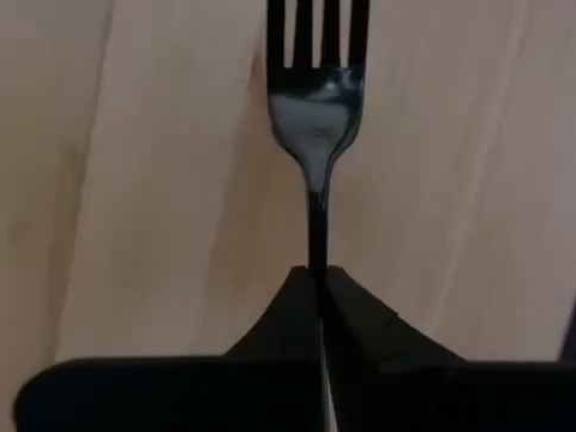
Estimate how far the spot at pixel (x=457, y=88) lies from the spot at pixel (x=538, y=127) in the physical scene. In cm, please. Number only. 3.9
What is the Euclidean distance between the black fork seen at (x=315, y=108) and the spot at pixel (x=156, y=93)? In cm, please. Number only. 6.0
Along the viewing direction, how far away is the black fork seen at (x=315, y=108)? In cm, please. Number only. 10.1
